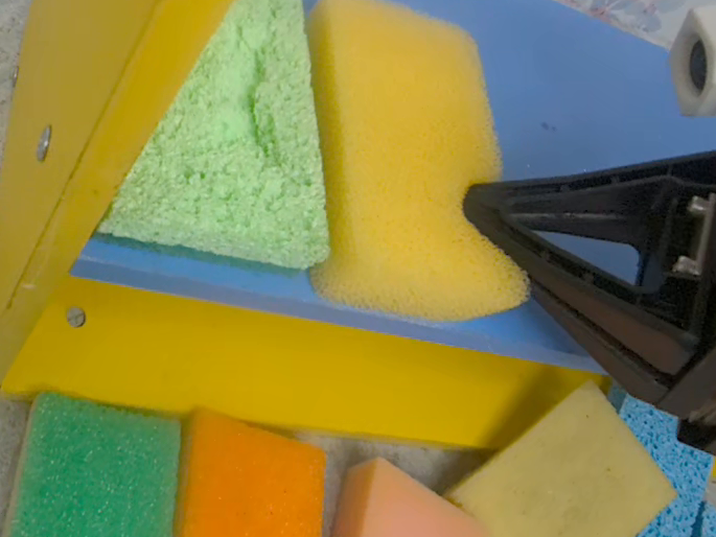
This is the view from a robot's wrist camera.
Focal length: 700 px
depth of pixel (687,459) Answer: 508 mm
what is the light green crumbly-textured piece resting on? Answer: a flat blue panel
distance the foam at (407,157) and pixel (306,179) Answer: 41 mm
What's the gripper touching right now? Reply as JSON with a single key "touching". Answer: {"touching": "yellow sponge"}
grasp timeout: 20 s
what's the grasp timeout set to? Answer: 20 s
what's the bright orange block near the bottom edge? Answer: It looks like an orange sponge.
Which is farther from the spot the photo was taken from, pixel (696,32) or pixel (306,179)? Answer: pixel (696,32)
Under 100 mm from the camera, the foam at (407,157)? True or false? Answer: false
